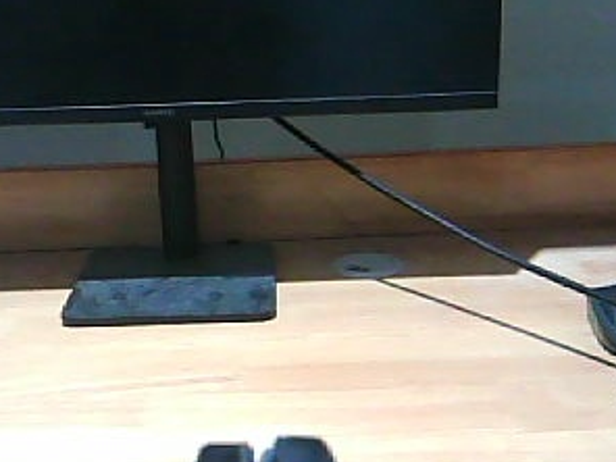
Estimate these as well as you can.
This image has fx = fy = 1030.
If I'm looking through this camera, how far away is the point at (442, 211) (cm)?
103.2 cm

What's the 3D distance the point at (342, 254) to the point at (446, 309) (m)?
0.157 m

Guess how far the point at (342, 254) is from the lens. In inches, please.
38.0 in

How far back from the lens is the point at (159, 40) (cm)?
80.7 cm

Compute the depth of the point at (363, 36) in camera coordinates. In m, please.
0.815 m

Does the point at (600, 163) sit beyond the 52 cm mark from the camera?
yes

